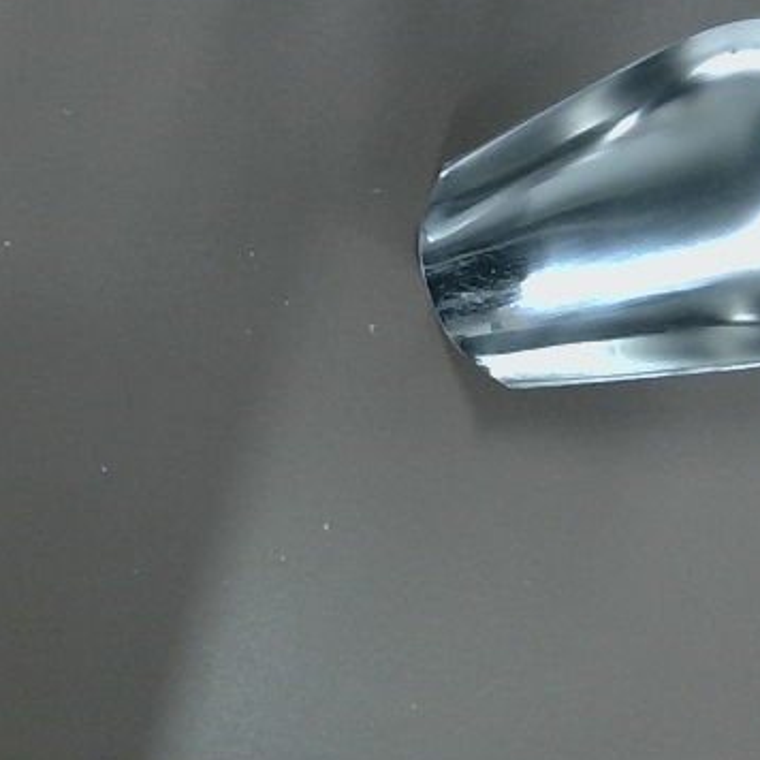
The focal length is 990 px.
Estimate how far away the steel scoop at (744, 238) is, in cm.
28.5
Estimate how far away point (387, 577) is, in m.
0.31
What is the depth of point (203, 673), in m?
0.30
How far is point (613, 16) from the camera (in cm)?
31.5
